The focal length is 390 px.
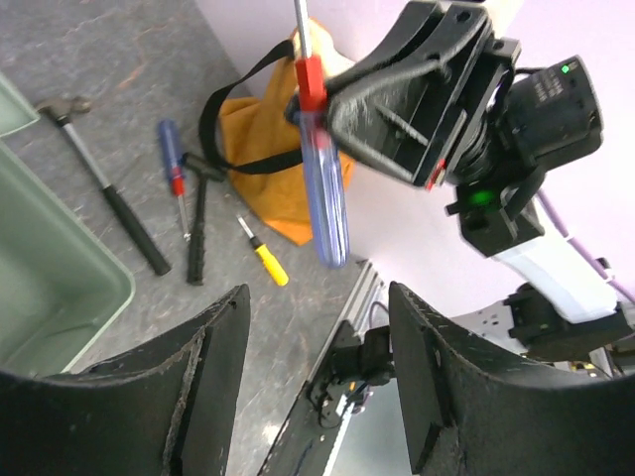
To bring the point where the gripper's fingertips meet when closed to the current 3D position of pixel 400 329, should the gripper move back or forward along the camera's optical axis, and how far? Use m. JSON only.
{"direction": "back", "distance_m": 0.027}

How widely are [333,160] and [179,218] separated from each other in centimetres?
43.2

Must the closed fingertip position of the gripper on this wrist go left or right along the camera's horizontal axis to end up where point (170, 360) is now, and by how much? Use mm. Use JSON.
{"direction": "left", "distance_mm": 28}

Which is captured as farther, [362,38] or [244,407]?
[362,38]

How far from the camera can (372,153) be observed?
199mm

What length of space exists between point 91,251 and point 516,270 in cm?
41.1

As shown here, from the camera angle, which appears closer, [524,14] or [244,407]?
[244,407]

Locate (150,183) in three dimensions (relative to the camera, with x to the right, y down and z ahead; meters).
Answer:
(-0.240, -0.076, 0.537)

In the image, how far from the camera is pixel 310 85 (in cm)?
16.5

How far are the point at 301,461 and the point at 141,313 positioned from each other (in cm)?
33.6

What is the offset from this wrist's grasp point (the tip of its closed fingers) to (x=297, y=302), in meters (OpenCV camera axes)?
(-0.046, 0.096, 0.557)

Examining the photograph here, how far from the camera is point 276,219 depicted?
698 mm

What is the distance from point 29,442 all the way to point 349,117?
0.159 metres

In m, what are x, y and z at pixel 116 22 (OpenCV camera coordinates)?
(-0.311, -0.326, 0.577)

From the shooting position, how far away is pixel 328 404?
669 millimetres

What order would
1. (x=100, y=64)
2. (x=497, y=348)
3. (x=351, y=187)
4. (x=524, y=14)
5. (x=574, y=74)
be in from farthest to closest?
(x=351, y=187), (x=524, y=14), (x=100, y=64), (x=574, y=74), (x=497, y=348)

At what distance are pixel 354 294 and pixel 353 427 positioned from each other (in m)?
0.273

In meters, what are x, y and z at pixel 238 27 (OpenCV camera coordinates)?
(-0.168, -0.418, 0.761)

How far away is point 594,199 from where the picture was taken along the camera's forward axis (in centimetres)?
70.8

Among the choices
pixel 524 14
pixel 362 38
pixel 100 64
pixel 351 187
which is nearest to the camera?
pixel 100 64

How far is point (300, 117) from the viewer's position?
6.80 inches

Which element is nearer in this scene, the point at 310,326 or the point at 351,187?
the point at 310,326

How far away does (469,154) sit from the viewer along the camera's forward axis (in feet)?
0.879

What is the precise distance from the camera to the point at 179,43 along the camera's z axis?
2.200ft

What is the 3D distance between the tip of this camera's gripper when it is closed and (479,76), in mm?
168

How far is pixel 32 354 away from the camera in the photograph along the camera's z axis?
36.4 centimetres

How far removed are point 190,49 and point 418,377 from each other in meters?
0.744
